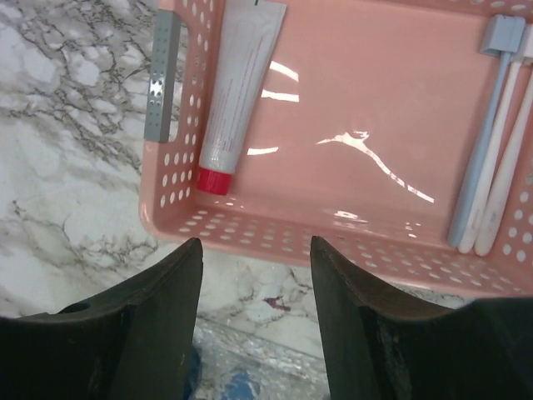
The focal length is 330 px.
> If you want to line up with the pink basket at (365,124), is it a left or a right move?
Relative to my fingers, the pink basket at (365,124) is on my right.
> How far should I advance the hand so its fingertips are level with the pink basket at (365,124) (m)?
Along where the gripper points, the separation between its tips and the pink basket at (365,124) is 0.147 metres.
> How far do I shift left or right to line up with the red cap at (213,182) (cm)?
Measured left/right from the fingertips, the red cap at (213,182) sits 3.8 centimetres to the left.
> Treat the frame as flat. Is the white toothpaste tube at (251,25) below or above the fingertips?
In the frame, the white toothpaste tube at (251,25) is above the fingertips.
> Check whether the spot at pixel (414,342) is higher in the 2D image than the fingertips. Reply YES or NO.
NO.
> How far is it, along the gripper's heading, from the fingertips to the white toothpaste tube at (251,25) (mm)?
The forward distance from the fingertips along the gripper's axis to the white toothpaste tube at (251,25) is 195 millimetres.
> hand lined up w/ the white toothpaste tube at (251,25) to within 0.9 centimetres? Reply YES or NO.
NO.
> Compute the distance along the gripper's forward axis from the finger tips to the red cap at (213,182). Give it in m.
Ignoring sideways offset, the red cap at (213,182) is ahead of the fingertips along the tool axis by 0.101 metres.
